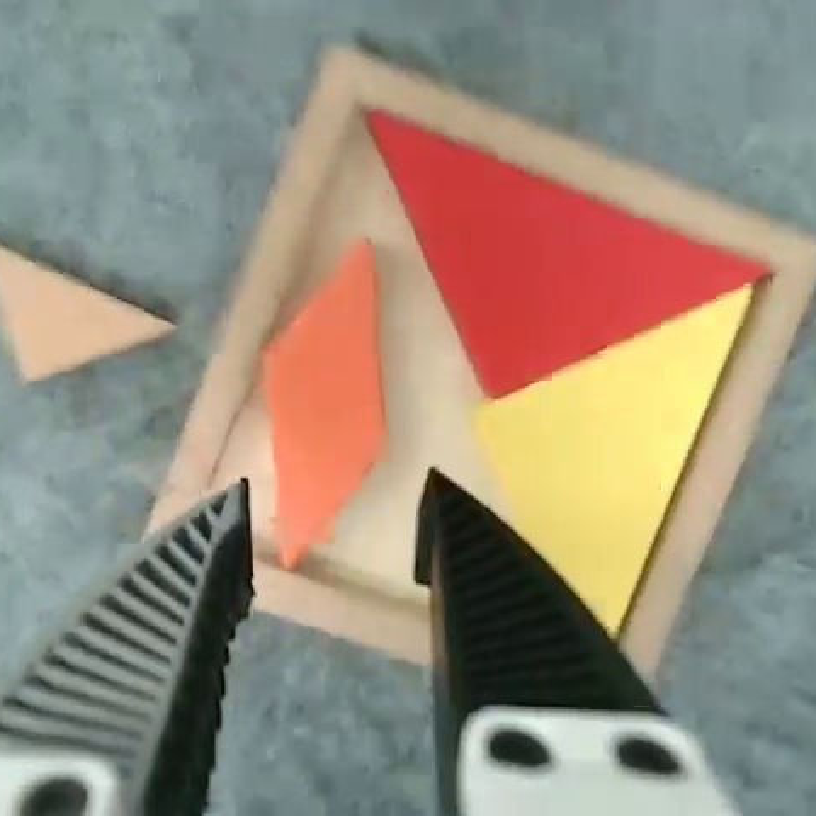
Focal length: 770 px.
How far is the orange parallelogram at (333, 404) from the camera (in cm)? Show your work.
Real span ≈ 2.7 cm
Edge pixels: (265, 408), (384, 402)
Span in the image = √((384 - 265)² + (408 - 402)²) = 119 px
Depth = focal length · real span / span in the image = 770 · 2.7 / 119 = 17.5 cm
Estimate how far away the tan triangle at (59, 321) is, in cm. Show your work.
Real span ≈ 2.4 cm
Edge pixels: (33, 379), (78, 280)
Span in the image = √((78 - 33)² + (379 - 280)²) = 109 px
Depth = focal length · real span / span in the image = 770 · 2.4 / 109 = 17.0 cm
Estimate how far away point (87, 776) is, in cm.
7.0
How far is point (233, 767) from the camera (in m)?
0.185
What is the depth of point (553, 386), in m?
0.177
